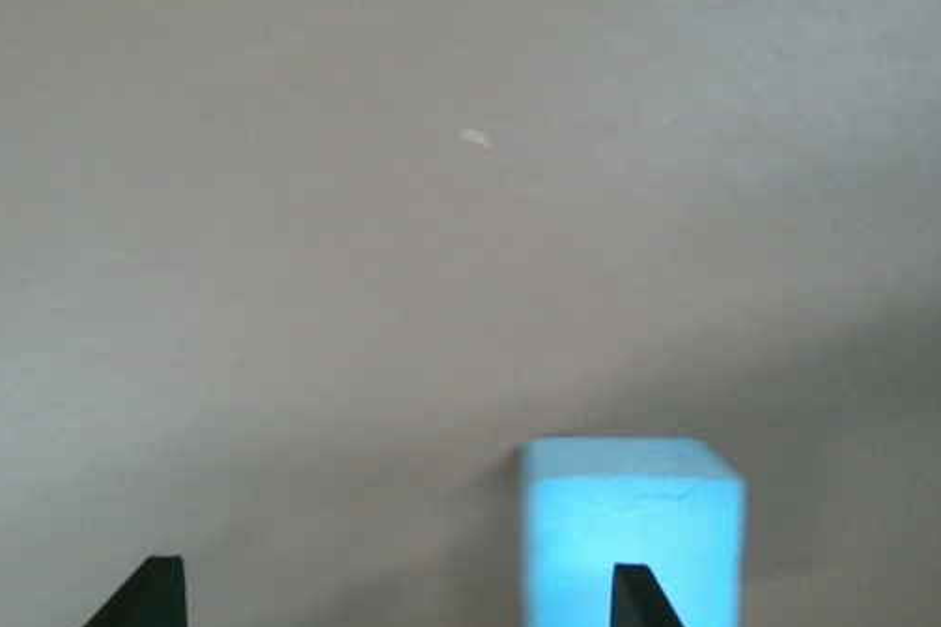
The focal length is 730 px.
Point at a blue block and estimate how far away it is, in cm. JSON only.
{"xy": [607, 501], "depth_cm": 22.2}
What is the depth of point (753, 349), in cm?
26.8
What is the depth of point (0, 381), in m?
0.30
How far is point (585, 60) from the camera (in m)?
0.27
